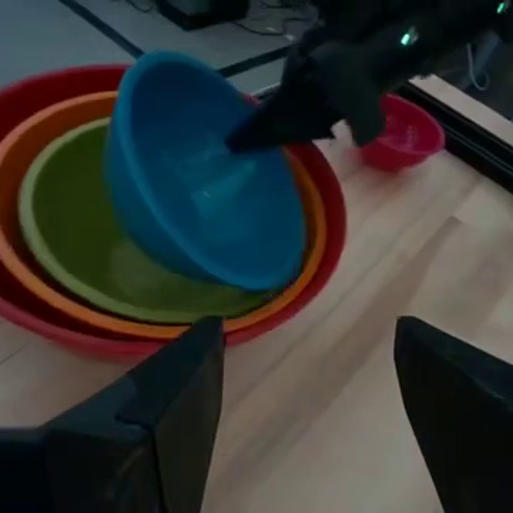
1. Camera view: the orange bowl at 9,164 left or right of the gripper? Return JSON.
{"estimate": "left"}
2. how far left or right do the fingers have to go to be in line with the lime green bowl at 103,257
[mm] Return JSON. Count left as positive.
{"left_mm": 139}
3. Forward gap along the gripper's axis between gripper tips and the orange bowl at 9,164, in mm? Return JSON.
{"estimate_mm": 203}
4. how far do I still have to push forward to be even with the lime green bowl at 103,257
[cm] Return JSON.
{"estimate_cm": 22.5}
